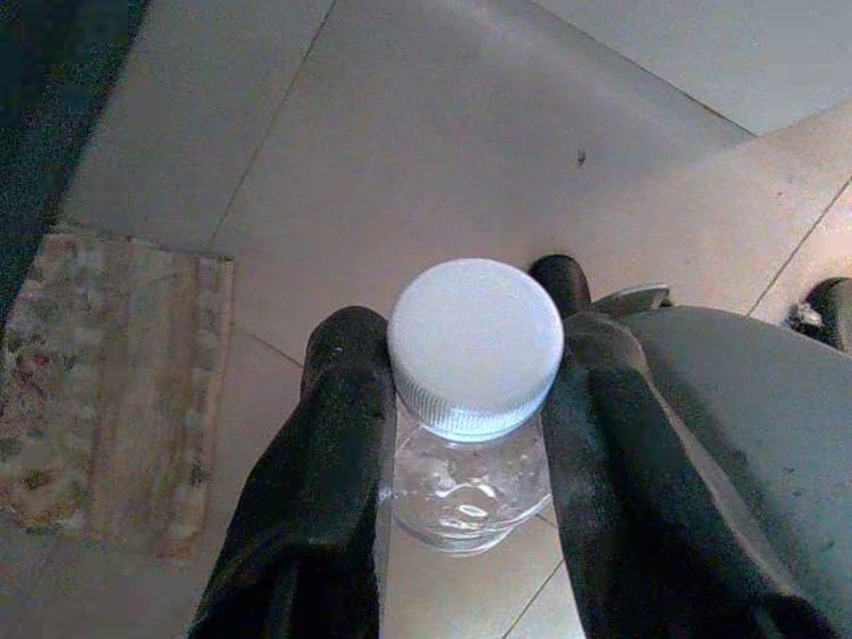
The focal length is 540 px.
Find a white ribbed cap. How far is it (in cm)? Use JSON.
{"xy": [474, 332], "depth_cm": 8.4}
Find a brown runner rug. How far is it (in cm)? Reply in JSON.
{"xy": [120, 322], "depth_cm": 71.5}
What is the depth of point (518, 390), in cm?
8.1
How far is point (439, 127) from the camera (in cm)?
63.5
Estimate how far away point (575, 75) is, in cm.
61.5
